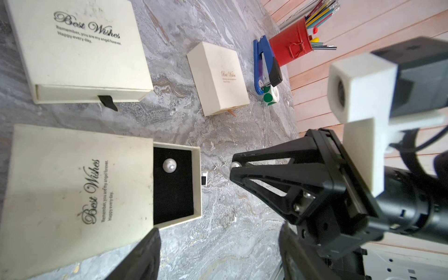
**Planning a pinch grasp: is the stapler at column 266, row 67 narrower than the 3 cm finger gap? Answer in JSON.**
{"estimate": false}

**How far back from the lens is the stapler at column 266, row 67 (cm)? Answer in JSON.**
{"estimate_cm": 38.8}

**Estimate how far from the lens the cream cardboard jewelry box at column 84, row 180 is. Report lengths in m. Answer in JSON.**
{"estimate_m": 0.103}

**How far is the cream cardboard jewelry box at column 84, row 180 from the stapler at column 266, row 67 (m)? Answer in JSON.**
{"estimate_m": 0.404}

